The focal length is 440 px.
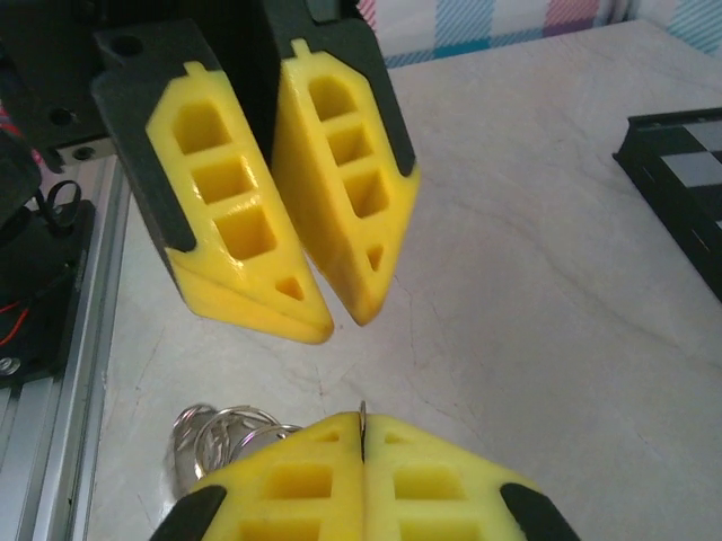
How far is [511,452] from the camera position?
0.266 m

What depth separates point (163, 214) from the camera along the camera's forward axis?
0.284 ft

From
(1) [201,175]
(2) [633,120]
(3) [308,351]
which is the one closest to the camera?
(1) [201,175]

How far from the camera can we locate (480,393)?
0.955ft

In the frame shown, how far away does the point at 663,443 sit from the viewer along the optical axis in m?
0.261

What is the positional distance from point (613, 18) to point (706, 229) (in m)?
0.514

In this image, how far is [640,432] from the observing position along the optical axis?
0.875ft

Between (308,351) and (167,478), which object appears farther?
(308,351)

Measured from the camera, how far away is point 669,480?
9.79 inches

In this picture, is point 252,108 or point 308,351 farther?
point 308,351

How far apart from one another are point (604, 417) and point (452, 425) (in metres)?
0.094

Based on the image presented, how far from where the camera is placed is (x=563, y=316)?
32.3 centimetres

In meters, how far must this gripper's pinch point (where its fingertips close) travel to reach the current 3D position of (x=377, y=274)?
0.037

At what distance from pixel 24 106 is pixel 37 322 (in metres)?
0.310

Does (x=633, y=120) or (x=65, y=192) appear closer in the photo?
(x=633, y=120)

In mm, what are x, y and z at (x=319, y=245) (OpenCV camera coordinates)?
(-10, -7, 119)

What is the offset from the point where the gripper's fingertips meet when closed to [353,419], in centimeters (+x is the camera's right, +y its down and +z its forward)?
(-0.2, -0.6, -0.7)

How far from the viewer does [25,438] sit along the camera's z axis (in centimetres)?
29.8

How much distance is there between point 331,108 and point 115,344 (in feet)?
1.011

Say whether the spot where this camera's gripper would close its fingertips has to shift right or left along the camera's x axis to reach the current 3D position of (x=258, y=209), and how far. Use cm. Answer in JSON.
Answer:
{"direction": "left", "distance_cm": 2.2}

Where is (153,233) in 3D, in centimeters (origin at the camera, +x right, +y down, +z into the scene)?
(-4.3, -0.8, 9.5)

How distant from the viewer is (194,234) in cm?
8.9

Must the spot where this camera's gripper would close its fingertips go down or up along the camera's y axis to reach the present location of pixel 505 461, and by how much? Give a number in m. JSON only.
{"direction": "down", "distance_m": 0.078}

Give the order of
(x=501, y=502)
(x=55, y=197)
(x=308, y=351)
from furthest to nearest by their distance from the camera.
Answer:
1. (x=55, y=197)
2. (x=308, y=351)
3. (x=501, y=502)

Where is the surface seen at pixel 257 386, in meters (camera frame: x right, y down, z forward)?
(-0.068, 0.079, 0.308)

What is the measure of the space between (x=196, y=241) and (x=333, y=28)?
6.0 cm

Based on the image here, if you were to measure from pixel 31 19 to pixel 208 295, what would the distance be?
64 mm
